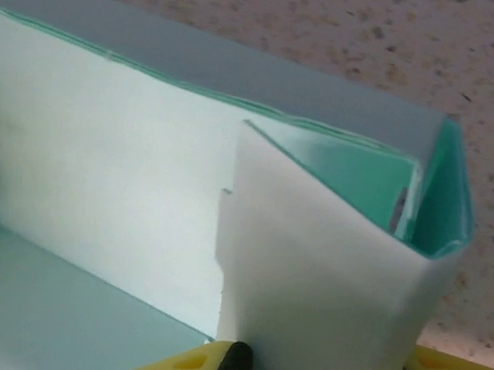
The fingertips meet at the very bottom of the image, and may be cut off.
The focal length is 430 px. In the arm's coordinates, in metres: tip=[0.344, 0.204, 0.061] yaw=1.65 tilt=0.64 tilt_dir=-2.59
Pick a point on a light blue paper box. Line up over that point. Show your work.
Light blue paper box: pixel (110, 140)
Going straight down, the gripper lands at: (310, 362)
Error right in the image ≈ -0.061 m
Error up in the image ≈ 0.056 m
Image right, in the arm's axes = (cos(yaw), sin(yaw)) = (cos(1.65), sin(1.65)) = (-0.079, 0.997)
Image up, in the arm's axes = (-sin(yaw), cos(yaw)) = (-0.997, -0.079)
Move = error right * image right + error up * image up = -0.061 * (-0.079, 0.997) + 0.056 * (-0.997, -0.079) = (-0.051, -0.065) m
Goal = tip + move = (0.344, 0.204) + (-0.051, -0.065) = (0.293, 0.139) m
Length of the move = sqrt((-0.051)^2 + (-0.065)^2) = 0.083 m
Lined up already (within 0.02 m)? 0.083 >= 0.02, so no
